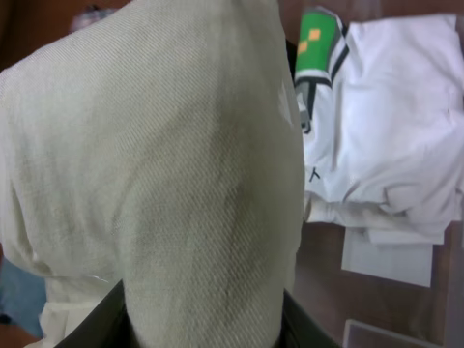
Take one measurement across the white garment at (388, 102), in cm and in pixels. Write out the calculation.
Physical size: about 18.6 cm
Edges: (387, 242), (390, 20)
Apparent size = sqrt((390 - 387)^2 + (242 - 20)^2) = 222 px
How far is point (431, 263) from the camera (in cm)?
25.0
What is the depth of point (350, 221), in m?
0.272
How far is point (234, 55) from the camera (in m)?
0.076
